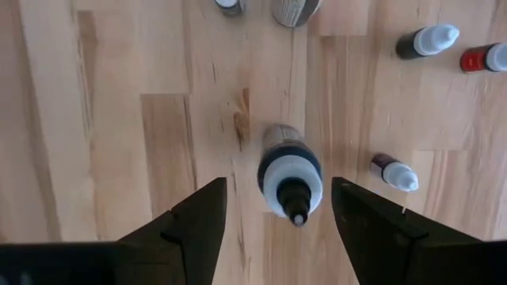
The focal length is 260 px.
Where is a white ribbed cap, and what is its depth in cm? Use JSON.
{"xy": [436, 39], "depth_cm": 15.4}
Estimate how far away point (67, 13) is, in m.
0.196
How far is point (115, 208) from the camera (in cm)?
23.1
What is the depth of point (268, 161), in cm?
12.5
